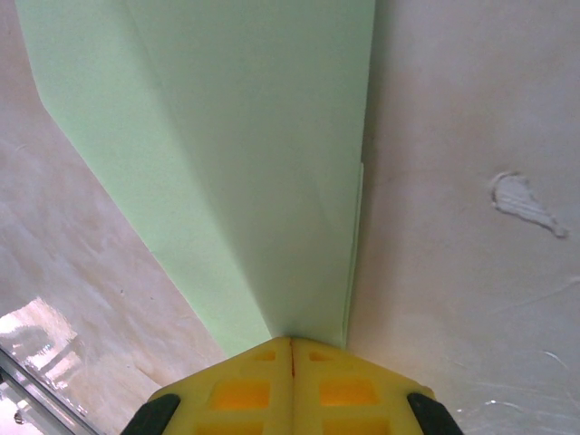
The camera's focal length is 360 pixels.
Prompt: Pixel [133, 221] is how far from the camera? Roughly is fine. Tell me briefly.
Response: About 4 in from the camera.

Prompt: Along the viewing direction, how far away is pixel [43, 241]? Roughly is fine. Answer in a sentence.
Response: Its depth is about 6 in.

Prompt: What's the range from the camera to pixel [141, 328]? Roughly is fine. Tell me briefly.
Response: Around 5 in.

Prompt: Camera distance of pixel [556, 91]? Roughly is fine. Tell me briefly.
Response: Approximately 2 in.

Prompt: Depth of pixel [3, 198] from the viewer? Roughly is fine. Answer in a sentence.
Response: It's about 6 in away.

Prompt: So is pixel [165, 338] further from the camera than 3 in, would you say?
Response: yes

